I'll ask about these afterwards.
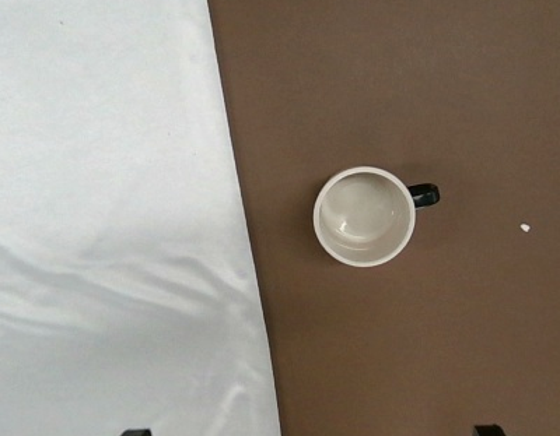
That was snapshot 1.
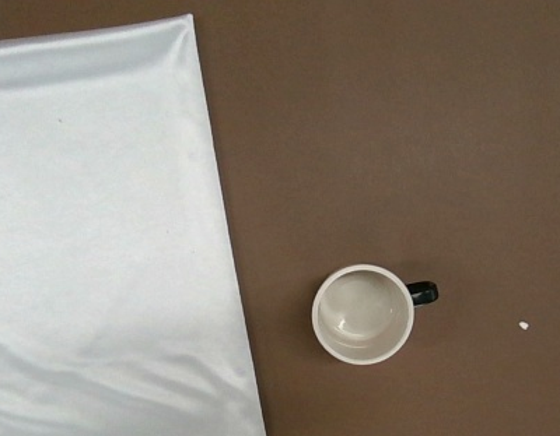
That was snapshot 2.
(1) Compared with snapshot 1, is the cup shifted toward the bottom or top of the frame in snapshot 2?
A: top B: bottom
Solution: B
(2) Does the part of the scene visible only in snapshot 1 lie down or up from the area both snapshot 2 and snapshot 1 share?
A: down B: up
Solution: A
